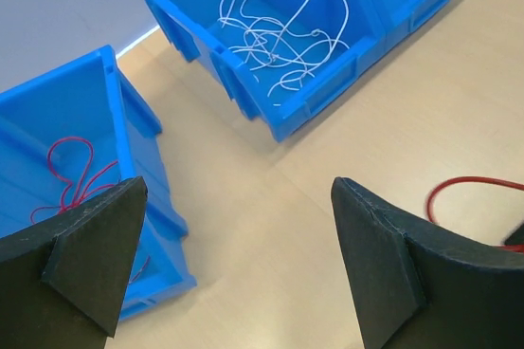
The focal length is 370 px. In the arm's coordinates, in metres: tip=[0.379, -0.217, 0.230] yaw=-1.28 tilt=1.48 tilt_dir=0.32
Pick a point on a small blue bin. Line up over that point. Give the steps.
Small blue bin: pixel (84, 100)
Spot straight below the gripper: (305, 292)
Offset right in the picture ~ -0.214 m
Offset up in the picture ~ 0.192 m
Picture right, in the arm's axes = (cos(yaw), sin(yaw)) = (cos(-1.28), sin(-1.28)) = (0.287, -0.958)
Picture up, in the arm's axes = (-sin(yaw), cos(yaw)) = (0.958, 0.287)
Move = offset right * picture right + offset up * picture up = -0.214 * (0.287, -0.958) + 0.192 * (0.958, 0.287) = (0.123, 0.260) m
Goal = tip + move = (0.379, -0.217) + (0.123, 0.260) = (0.502, 0.043) m
Distance to move = sqrt(0.123**2 + 0.260**2) = 0.288 m
Lined up before moving (within 0.02 m)? 0.288 >= 0.02, so no
